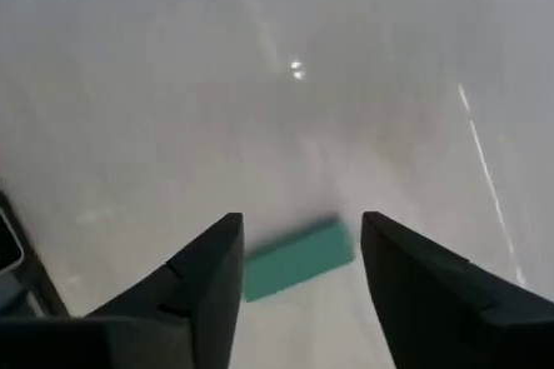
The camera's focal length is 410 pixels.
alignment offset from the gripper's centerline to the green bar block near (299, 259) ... right 0.4 cm, down 8.2 cm
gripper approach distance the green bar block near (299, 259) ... 11.3 cm
